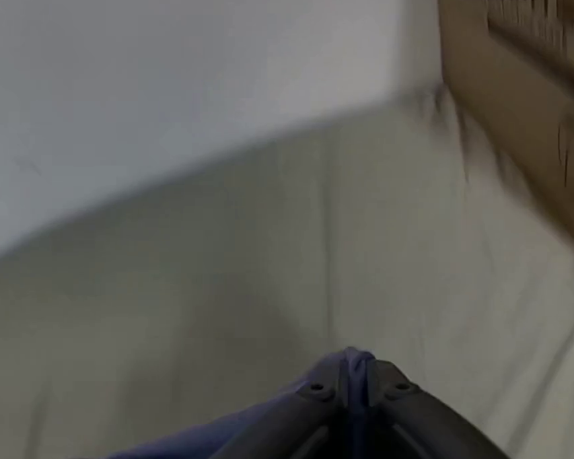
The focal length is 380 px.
Prompt: Roughly how far is point (329, 5) from point (234, 357) in the actual scene?
Options: 90.3 centimetres | 39.2 centimetres | 59.5 centimetres
Response: 59.5 centimetres

Prompt: please estimate depth for point (441, 340)
Options: 19.8 centimetres | 83.9 centimetres | 40.7 centimetres
Response: 40.7 centimetres

Prompt: How far is point (311, 221) from where the picture was taken?
Options: 113.4 centimetres | 59.0 centimetres | 419.1 centimetres | 218.0 centimetres
Response: 59.0 centimetres

Prompt: which one is more distant point (178, 427) or point (329, 5)
Options: point (178, 427) | point (329, 5)
Response: point (329, 5)

